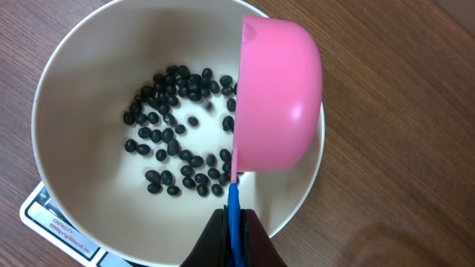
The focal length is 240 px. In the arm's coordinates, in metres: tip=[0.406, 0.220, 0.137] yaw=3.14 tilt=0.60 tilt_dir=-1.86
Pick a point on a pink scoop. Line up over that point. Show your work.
Pink scoop: at (278, 104)
Going straight down, the gripper lands at: (210, 194)
Offset right in the image ≈ 0.012 m
Offset up in the image ≈ 0.042 m
Image right, in the arm's axes = (cos(yaw), sin(yaw)) = (cos(3.14), sin(3.14)) = (-1.000, 0.002)
Image up, in the arm's axes = (-sin(yaw), cos(yaw)) = (-0.002, -1.000)
Move = offset right × image right + offset up × image up = 0.012 × (-1.000, 0.002) + 0.042 × (-0.002, -1.000) = (-0.012, -0.042) m
Goal = tip + move = (0.406, 0.220) + (-0.012, -0.042) = (0.394, 0.178) m
Distance to move = √((-0.012)² + (-0.042)²) = 0.044 m
Already lined up (within 0.02 m)? 0.044 ≥ 0.02, so no
